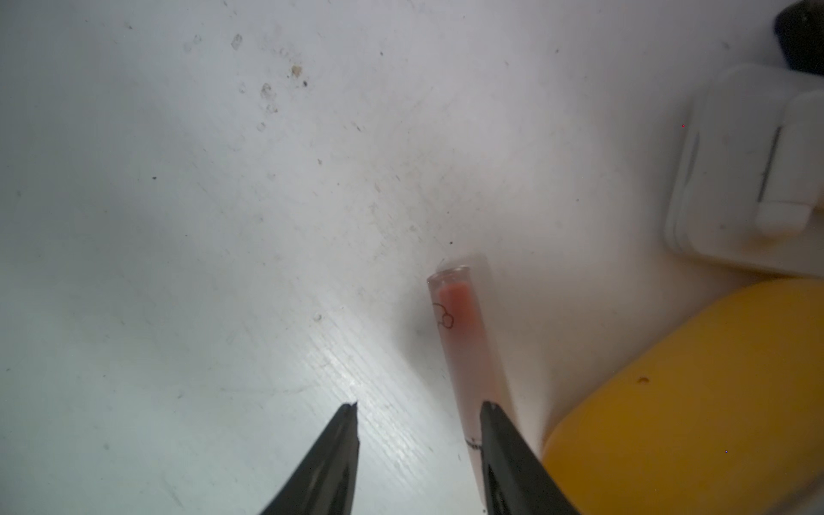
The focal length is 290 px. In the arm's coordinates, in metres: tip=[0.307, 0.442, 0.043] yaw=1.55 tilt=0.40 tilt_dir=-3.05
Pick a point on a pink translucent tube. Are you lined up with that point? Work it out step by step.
Pink translucent tube: pixel (461, 328)
Where the gripper would land: (419, 373)
Gap right in the image ≈ 0.017 m
Gap up in the image ≈ 0.021 m
Image right, in the arm's axes = (cos(yaw), sin(yaw)) = (cos(1.55), sin(1.55)) = (0.021, 1.000)
Image up, in the arm's axes = (-sin(yaw), cos(yaw)) = (-1.000, 0.021)
Move = gap right × image right + gap up × image up = 0.017 × (0.021, 1.000) + 0.021 × (-1.000, 0.021) = (-0.021, 0.017) m
New position = tip + move = (0.307, 0.442) + (-0.021, 0.017) = (0.286, 0.459) m
Length of the move = √((-0.021)² + 0.017²) = 0.027 m
Lined up (within 0.02 m)? 0.027 ≥ 0.02, so no
